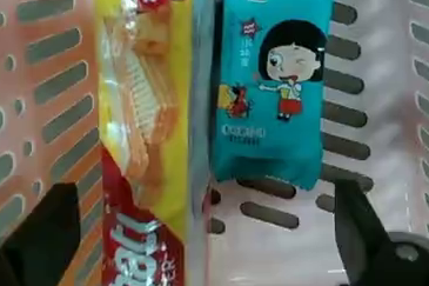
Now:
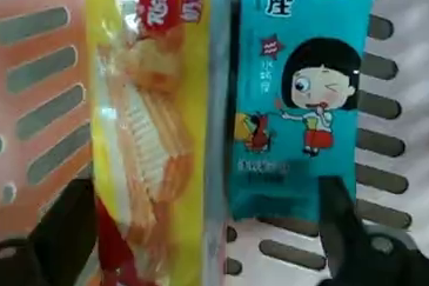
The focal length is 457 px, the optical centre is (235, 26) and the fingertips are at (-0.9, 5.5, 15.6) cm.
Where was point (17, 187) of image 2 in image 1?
[34, 144]
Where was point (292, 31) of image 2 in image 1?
[267, 14]
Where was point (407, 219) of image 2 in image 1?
[369, 183]
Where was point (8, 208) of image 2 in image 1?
[28, 160]
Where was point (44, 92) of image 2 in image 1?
[55, 65]
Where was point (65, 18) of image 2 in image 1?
[71, 3]
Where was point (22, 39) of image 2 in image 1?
[38, 19]
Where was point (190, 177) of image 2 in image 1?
[176, 124]
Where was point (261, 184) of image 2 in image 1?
[240, 146]
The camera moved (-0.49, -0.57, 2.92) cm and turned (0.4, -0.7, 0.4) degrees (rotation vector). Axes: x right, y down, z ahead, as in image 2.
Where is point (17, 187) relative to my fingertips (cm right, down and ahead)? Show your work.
Match in image 1: (34, 144)
Lens distortion: small
Without the rotation = (34, 144) rotated by (-0.4, 0.7, -0.4) degrees = (41, 148)
Parallax in y = 148 - 187 = -39 px
Pixels from centre = 148 - 26 = 122 px
Depth = (focal length * move down - pixels from centre * move ahead) / parallax = (457 * (-0.57) - 122 * 2.92) / (-39) = (-260.49 - 356.24) / (-39) = -616.73 / (-39) = 15.8 cm
Right of the camera = (x - centre x) * depth / focal length = (17 - 235) * 15.8 / 457 = -7.5 cm
Down from the camera = (y - centre y) * depth / focal length = (187 - 26) * 15.8 / 457 = 5.6 cm
Offset = (right, down, depth) - fingertips = (-7.5, 5.6, 15.8) - (-0.9, 5.5, 15.6) = (-6.6, 0.1, 0.2) cm
Would closing now pinch that exact spot? no
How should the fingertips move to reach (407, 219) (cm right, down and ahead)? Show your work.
Match in image 1: (369, 183)
Lens distortion: small
Without the rotation = (369, 183) rotated by (-0.4, 0.7, -0.4) degrees = (377, 186)
Parallax in y = 186 - 219 = -33 px
Pixels from centre = 186 - 26 = 160 px
Depth = (focal length * move down - pixels from centre * move ahead) / parallax = (457 * (-0.57) - 160 * 2.92) / (-33) = (-260.49 - 467.2) / (-33) = -727.69 / (-33) = 22.1 cm
Right of the camera ≈ 8.4 cm
Down from the camera ≈ 9.4 cm
Offset = (right, down, depth) - fingertips = (8.4, 9.4, 22.1) - (-0.9, 5.5, 15.6) = (9.3, 3.9, 6.5) cm
Would closing now pinch that exact spot? no
